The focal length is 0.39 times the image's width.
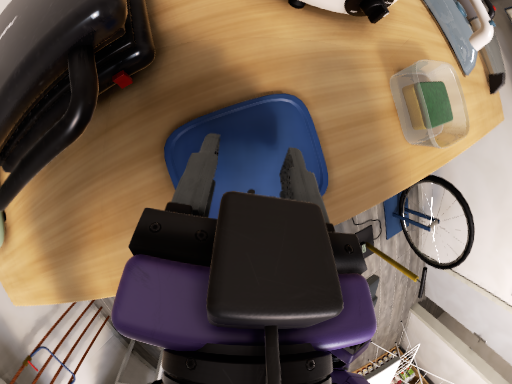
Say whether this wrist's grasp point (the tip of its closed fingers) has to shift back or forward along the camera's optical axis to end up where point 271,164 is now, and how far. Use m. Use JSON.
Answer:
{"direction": "forward", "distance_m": 0.038}

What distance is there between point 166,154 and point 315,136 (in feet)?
0.495

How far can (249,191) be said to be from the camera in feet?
0.197

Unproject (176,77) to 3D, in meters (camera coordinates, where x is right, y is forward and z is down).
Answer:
(-0.084, 0.172, -0.120)

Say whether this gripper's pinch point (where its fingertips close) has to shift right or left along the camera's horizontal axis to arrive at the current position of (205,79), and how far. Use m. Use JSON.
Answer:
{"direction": "left", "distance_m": 0.049}

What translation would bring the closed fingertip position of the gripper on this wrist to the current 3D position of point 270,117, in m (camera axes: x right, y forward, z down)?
(0.018, 0.030, -0.044)

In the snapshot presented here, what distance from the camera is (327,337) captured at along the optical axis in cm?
4.8

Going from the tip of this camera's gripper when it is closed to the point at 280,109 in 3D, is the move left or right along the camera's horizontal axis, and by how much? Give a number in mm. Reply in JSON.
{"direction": "right", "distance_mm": 28}

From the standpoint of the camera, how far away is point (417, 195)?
129.9 centimetres

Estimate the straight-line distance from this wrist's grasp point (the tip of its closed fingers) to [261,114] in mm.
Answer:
55

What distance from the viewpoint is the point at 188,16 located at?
0.158 metres

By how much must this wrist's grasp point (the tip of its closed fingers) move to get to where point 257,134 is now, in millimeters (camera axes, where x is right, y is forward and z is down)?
(5, 31, -26)

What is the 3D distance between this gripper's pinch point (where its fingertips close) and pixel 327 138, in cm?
9.9

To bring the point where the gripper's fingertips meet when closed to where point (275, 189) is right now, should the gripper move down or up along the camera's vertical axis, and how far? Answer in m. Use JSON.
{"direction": "down", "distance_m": 0.027}

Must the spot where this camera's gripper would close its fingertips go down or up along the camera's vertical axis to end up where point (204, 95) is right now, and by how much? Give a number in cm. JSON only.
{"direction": "up", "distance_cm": 6.9}

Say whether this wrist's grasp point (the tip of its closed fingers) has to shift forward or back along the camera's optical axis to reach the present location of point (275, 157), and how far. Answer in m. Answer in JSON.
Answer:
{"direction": "forward", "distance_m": 0.037}

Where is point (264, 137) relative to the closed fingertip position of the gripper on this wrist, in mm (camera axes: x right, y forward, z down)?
(12, 32, -24)

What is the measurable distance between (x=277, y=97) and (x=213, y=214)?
13.4 centimetres

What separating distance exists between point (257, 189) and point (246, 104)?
85 millimetres

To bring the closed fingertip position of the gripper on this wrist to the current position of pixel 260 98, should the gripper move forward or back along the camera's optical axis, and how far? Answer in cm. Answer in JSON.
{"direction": "forward", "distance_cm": 2.3}
